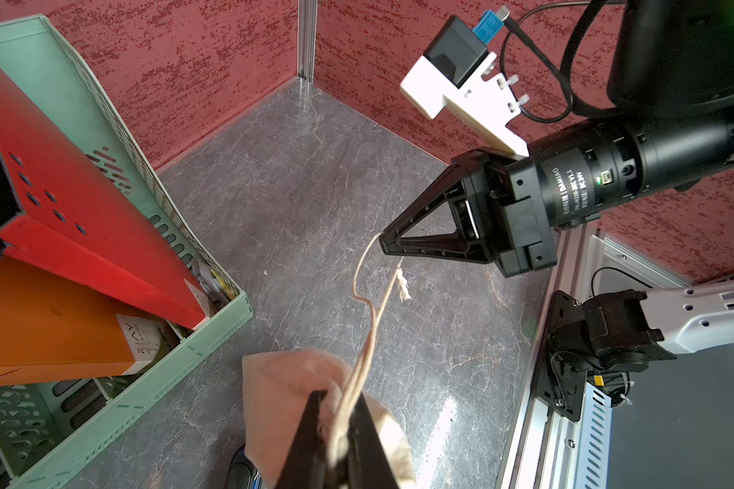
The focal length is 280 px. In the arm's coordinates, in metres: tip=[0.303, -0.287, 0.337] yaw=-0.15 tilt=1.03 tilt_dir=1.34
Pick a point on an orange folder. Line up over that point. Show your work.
Orange folder: at (30, 326)
Spot straight below the gripper: (336, 402)
Offset right in the image ≈ -0.218 m
Offset up in the image ≈ 0.055 m
Image right, in the arm's axes = (cos(yaw), sin(yaw)) = (cos(-0.15), sin(-0.15)) = (0.989, -0.149)
Image up, in the arm's axes = (-sin(yaw), cos(yaw)) = (0.149, 0.989)
Move = offset right × image right + offset up × image up = -0.218 × (0.989, -0.149) + 0.055 × (0.149, 0.989) = (-0.207, 0.087) m
New position = tip + move = (0.303, -0.287) + (-0.207, 0.087) = (0.096, -0.200) m
Distance to move = √((-0.207)² + 0.087²) = 0.225 m
Lined up before the move (within 0.02 m)? 0.225 ≥ 0.02, so no
